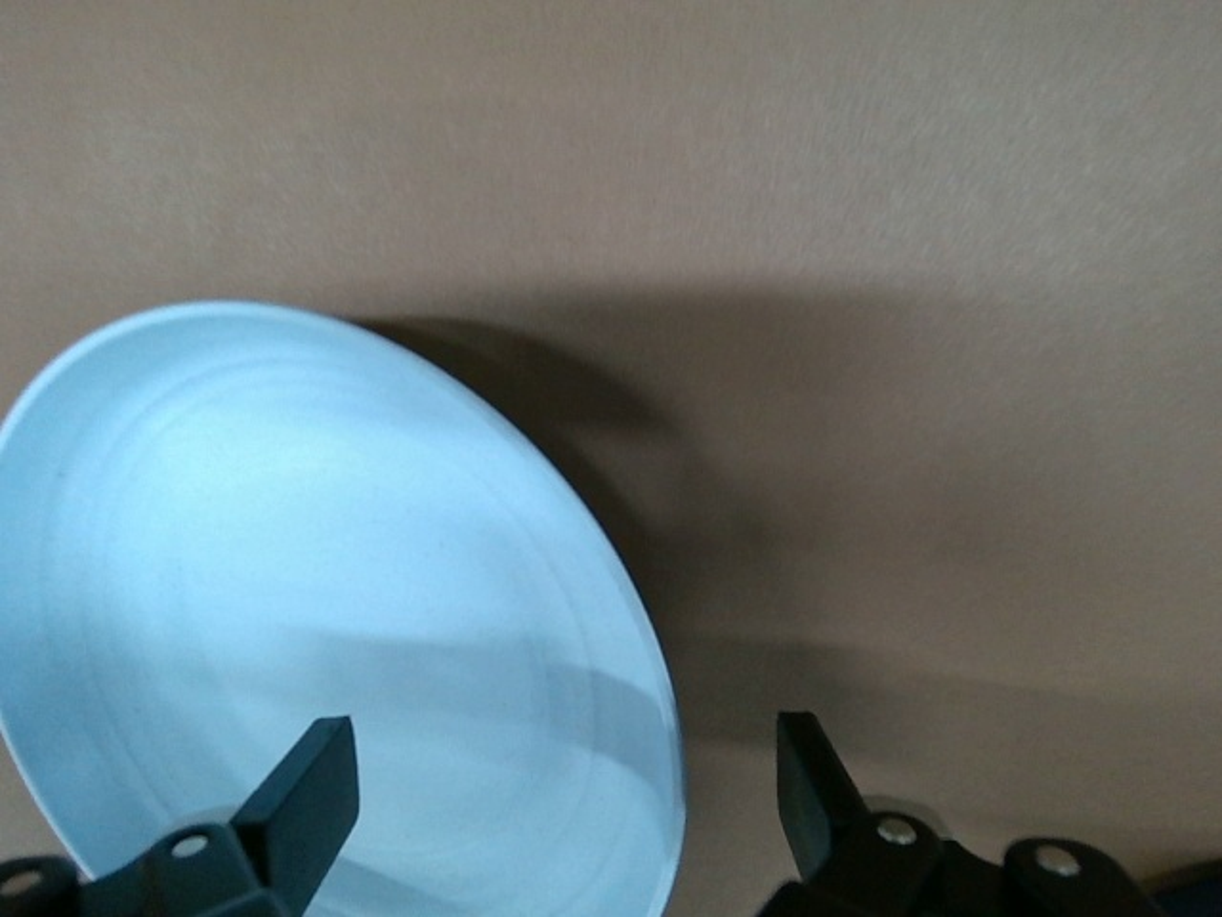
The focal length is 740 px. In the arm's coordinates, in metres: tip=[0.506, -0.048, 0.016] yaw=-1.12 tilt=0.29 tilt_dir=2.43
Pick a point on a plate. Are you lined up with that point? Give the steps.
Plate: pixel (273, 526)
Spot straight below the gripper: (588, 691)
Error right in the picture ≈ -0.089 m
Error up in the picture ≈ 0.035 m
Picture right, in the arm's axes = (cos(yaw), sin(yaw)) = (cos(-1.12), sin(-1.12)) = (0.436, -0.900)
Picture up, in the arm's axes = (-sin(yaw), cos(yaw)) = (0.900, 0.436)
Move = error right × picture right + error up × picture up = -0.089 × (0.436, -0.900) + 0.035 × (0.900, 0.436) = (-0.007, 0.095) m
Target = tip + move = (0.506, -0.048) + (-0.007, 0.095) = (0.499, 0.047) m
Length of the move = √((-0.007)² + 0.095²) = 0.095 m
Lined up (within 0.02 m)? 0.095 ≥ 0.02, so no
